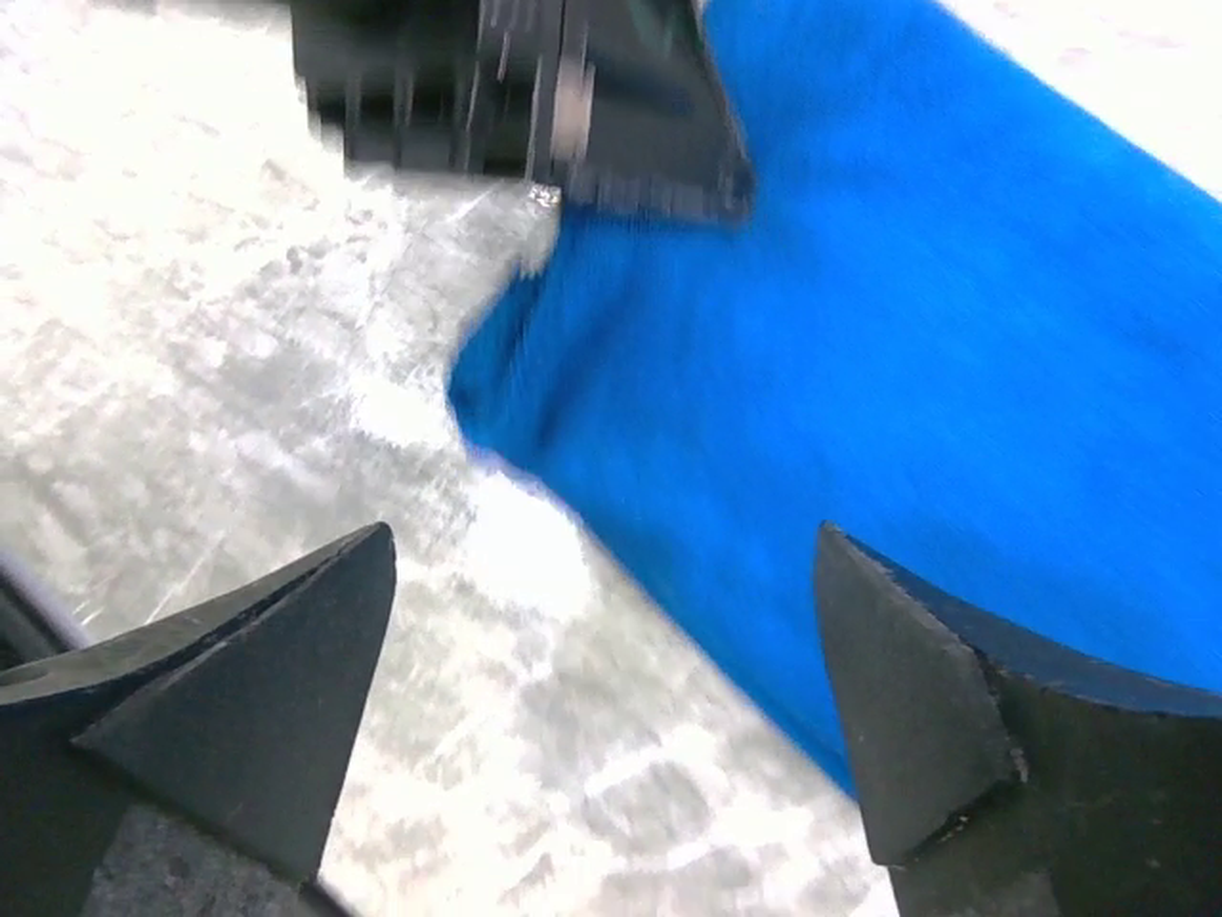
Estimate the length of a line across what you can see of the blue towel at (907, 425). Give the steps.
Actual size: about 17.6 cm
Endpoints: (728, 673), (1118, 137)
Size in pixels = sqrt((1118 - 728)^2 + (673 - 137)^2) = 663 px
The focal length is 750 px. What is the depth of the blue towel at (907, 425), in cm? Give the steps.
Distance = focal length * actual size / size in pixels = 750 * 17.6 / 663 = 19.9 cm
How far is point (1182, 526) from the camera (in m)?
0.187
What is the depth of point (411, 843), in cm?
22.9
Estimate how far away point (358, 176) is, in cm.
24.1
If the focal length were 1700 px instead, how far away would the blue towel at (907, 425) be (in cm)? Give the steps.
Distance = focal length * actual size / size in pixels = 1700 * 17.6 / 663 = 45.1 cm
